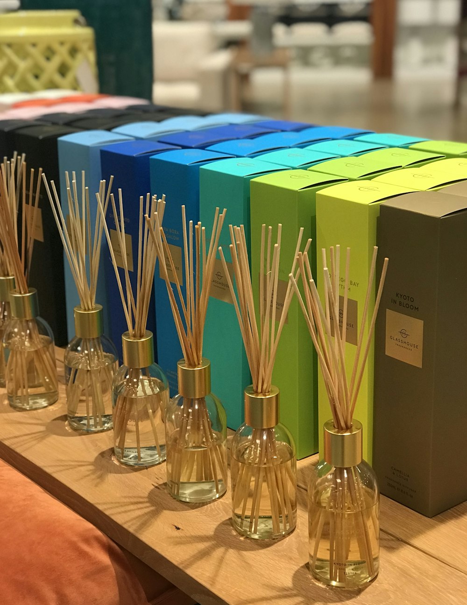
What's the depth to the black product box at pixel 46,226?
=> Around 159 cm.
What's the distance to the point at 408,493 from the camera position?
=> Close to 121 cm.
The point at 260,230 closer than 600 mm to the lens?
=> No
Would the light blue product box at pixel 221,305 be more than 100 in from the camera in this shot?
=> No
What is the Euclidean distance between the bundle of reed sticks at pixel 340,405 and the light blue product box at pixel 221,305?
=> Around 29 cm.
